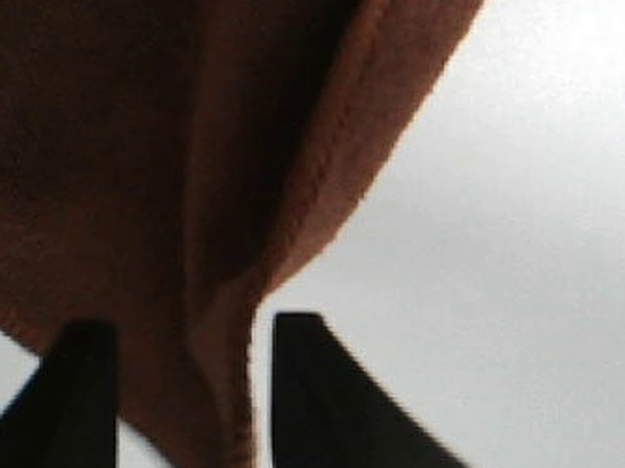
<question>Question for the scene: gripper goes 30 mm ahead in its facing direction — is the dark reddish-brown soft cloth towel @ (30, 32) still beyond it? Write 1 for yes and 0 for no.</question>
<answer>1</answer>
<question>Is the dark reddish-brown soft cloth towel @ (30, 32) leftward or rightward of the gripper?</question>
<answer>left</answer>
